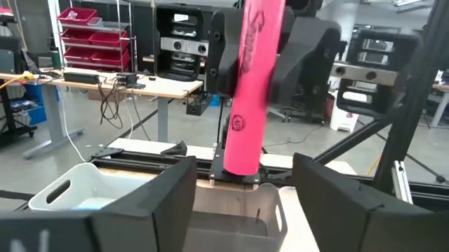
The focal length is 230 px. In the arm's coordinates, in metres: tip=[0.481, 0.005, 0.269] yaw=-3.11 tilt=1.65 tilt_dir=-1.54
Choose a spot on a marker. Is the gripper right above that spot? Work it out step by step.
Marker: at (254, 84)
Spot straight below the gripper: (247, 167)
Error right in the image ≈ -0.002 m
Error up in the image ≈ -0.002 m
Image right, in the arm's axes = (cos(yaw), sin(yaw)) = (cos(-3.11), sin(-3.11)) = (-1.000, -0.032)
Image up, in the arm's axes = (-sin(yaw), cos(yaw)) = (0.032, -1.000)
Move = error right × image right + error up × image up = -0.002 × (-1.000, -0.032) + (-0.002) × (0.032, -1.000) = (0.002, 0.002) m
Goal = tip + move = (0.481, 0.005) + (0.002, 0.002) = (0.483, 0.007) m
Length of the move = √(0.002² + 0.002²) = 0.003 m
Lined up (within 0.02 m)? 0.003 < 0.02, so yes
